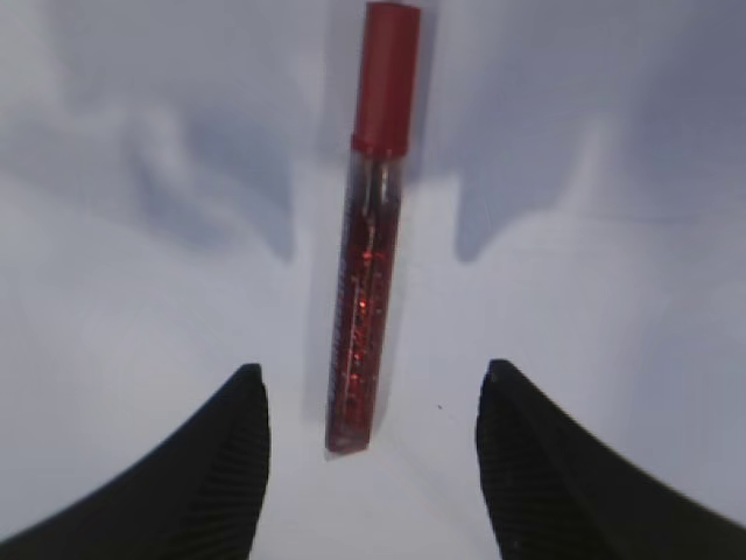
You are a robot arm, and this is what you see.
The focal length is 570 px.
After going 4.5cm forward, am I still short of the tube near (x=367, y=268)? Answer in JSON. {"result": false}
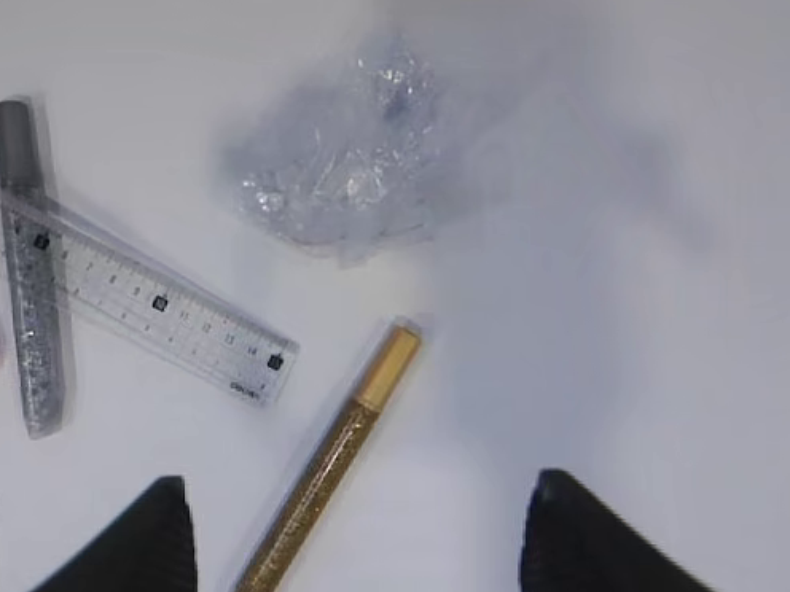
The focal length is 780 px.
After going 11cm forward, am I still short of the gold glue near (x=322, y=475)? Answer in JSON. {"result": true}
